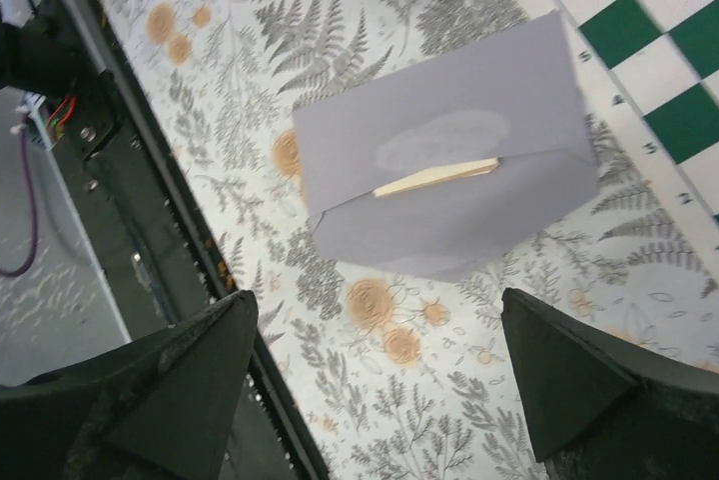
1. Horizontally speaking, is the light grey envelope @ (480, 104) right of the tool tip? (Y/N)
Y
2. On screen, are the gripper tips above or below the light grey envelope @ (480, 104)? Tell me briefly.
In the image, the gripper tips are below the light grey envelope @ (480, 104).
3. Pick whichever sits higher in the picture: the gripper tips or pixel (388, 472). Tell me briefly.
In the picture, the gripper tips appear higher than pixel (388, 472).
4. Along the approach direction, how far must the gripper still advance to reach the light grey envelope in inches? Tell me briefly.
The light grey envelope is 7.7 inches ahead.
